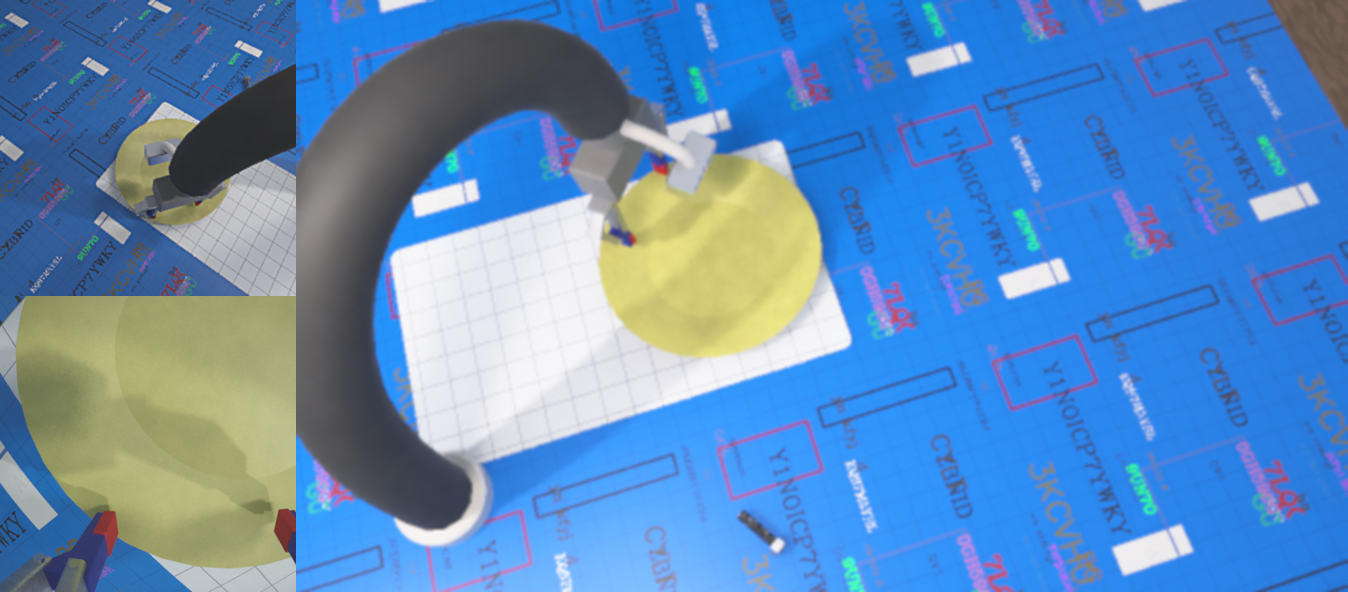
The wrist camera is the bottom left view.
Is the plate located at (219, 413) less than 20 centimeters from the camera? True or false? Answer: true
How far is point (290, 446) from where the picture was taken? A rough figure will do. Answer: roughly 11 centimeters
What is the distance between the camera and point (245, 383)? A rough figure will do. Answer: roughly 11 centimeters
